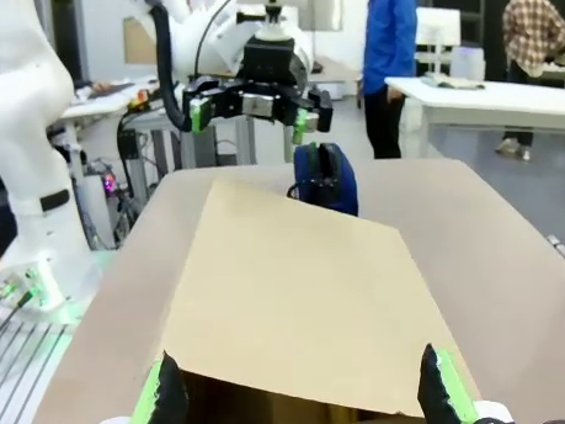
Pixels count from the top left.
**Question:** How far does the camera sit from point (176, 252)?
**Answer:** 0.583 metres

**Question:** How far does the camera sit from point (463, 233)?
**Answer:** 0.588 metres

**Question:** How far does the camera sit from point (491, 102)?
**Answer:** 1.484 metres

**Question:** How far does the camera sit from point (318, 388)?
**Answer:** 0.225 metres

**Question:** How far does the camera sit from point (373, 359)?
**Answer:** 0.251 metres

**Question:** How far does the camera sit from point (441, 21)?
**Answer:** 4.309 metres

